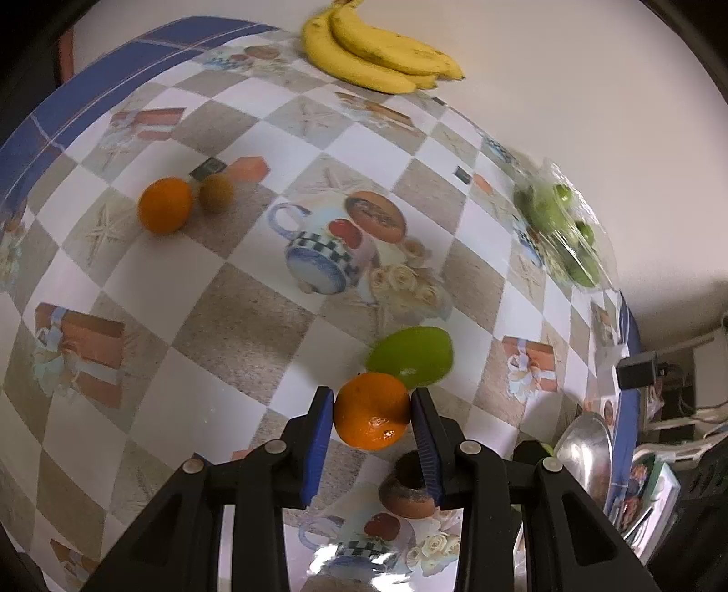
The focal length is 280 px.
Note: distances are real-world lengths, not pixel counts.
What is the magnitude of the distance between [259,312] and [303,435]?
9.3cm

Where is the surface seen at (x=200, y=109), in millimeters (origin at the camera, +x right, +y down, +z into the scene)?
(-154, -192, 165)

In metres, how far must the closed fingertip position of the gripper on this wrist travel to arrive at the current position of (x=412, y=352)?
0.036

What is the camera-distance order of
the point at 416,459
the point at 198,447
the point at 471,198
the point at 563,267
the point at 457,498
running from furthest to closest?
1. the point at 563,267
2. the point at 471,198
3. the point at 416,459
4. the point at 198,447
5. the point at 457,498

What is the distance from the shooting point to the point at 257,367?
148 millimetres

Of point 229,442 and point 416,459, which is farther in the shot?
point 416,459

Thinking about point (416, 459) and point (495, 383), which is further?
point (495, 383)

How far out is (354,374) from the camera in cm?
17.0

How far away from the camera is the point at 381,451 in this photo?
0.537ft

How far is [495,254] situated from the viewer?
24.8 centimetres

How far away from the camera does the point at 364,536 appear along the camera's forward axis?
0.142m

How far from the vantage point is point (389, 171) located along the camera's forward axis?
22.2 cm

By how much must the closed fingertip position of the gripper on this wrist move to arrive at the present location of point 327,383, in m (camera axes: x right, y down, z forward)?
(-0.025, 0.002, 0.031)

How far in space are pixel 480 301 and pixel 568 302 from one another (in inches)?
7.08

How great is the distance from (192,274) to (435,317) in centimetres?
16.9

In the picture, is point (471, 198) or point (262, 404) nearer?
point (262, 404)

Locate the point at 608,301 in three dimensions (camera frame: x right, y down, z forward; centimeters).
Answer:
(44.4, -3.6, 37.7)

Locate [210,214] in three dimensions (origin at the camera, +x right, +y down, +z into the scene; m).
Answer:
(-0.106, -0.071, 0.155)

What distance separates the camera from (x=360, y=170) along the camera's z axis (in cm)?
20.9

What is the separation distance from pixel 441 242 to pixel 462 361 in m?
0.099

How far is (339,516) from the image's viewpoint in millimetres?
141

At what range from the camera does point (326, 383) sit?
0.161 meters

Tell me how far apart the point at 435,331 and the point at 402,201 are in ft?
0.392

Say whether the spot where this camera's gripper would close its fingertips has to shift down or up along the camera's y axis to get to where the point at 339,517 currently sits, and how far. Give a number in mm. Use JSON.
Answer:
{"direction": "down", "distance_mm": 86}

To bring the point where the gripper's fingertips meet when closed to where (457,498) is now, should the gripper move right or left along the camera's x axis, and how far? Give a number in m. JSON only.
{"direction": "right", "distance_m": 0.025}

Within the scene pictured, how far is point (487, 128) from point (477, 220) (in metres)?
0.225

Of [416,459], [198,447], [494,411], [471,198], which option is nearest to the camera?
[198,447]
